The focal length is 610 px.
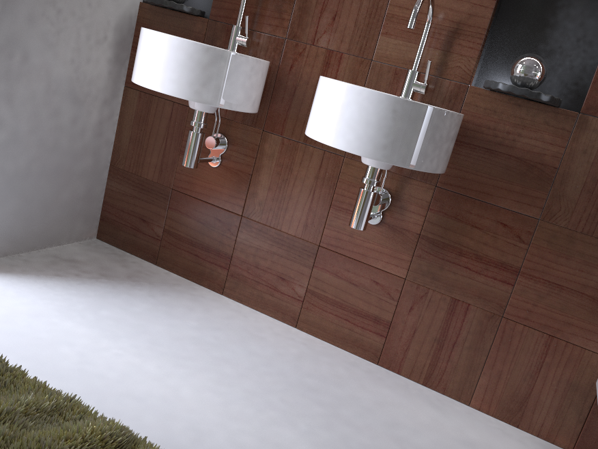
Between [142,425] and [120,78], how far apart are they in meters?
1.40

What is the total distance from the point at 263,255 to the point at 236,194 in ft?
0.80

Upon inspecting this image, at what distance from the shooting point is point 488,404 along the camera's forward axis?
1.91 m

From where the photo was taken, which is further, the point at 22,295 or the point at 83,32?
the point at 83,32

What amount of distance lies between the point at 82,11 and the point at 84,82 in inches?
9.6

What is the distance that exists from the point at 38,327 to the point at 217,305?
648mm

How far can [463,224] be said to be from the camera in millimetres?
1873

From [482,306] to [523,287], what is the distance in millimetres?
136

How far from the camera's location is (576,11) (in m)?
1.78

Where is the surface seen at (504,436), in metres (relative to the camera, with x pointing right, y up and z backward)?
(0.61, -0.63, -1.81)

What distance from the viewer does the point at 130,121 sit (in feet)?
7.70

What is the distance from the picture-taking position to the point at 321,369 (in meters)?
1.91

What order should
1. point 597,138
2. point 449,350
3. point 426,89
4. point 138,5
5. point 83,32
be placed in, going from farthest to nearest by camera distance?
point 138,5, point 83,32, point 449,350, point 426,89, point 597,138

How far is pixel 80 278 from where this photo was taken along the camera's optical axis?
209cm

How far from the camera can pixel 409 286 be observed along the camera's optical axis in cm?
197

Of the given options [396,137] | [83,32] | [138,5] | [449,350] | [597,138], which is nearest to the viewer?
[396,137]

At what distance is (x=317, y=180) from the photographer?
6.74 ft

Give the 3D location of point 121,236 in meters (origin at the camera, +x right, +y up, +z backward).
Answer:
(-0.71, -0.05, -2.43)

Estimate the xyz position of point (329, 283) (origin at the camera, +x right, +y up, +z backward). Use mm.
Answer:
(104, -204, -2083)

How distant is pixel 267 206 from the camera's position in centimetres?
215

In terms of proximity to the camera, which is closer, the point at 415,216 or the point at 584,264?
the point at 584,264

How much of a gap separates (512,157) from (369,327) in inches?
28.1

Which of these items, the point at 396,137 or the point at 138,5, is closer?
the point at 396,137
